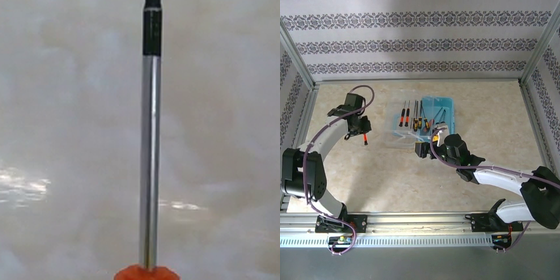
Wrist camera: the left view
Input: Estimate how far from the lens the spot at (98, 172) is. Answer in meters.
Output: Around 0.193 meters
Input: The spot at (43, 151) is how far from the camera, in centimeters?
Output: Around 19.0 centimeters
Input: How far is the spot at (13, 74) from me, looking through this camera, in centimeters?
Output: Around 19.0 centimeters
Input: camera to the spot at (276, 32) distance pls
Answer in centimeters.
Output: Around 20.2 centimeters
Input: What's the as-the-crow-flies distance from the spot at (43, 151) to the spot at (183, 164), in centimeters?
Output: Around 5.3 centimeters
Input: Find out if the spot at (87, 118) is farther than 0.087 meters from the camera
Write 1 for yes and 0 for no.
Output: 1
